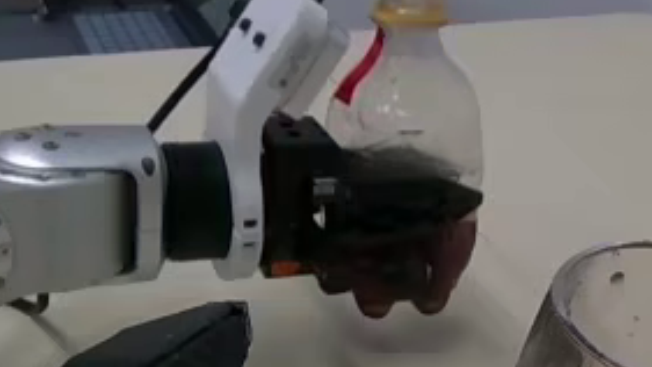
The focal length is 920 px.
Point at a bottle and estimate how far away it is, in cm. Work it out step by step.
Location: (407, 103)
Edges: (401, 160), (447, 7)
Span in pixels = √((447 - 401)² + (160 - 7)²) = 160 px
Real span ≈ 6.5 cm
Depth = focal length × real span / span in pixels = 920 × 6.5 / 160 = 37.4 cm
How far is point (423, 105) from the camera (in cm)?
37.3
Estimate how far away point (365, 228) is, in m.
0.379
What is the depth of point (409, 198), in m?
0.380
